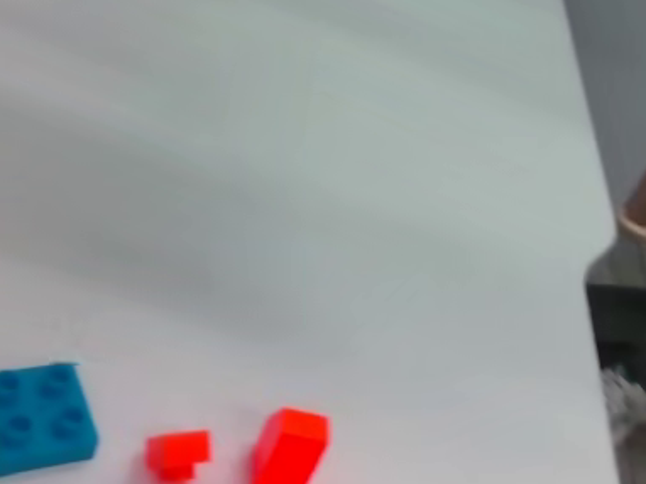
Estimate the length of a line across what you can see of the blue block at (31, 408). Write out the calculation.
True size ≈ 3.1 cm
Edges: (24, 369), (43, 466)
Size in the image = √((43 - 24)² + (466 - 369)²) = 99 px
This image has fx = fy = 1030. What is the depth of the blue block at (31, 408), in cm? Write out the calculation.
Depth = focal length · true size / size in the image = 1030 · 3.1 / 99 = 32.3 cm
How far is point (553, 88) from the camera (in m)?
0.632
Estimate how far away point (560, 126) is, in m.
0.594
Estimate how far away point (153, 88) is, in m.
0.494
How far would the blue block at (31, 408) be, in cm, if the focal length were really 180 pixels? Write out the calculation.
Depth = focal length · true size / size in the image = 180 · 3.1 / 99 = 5.6 cm
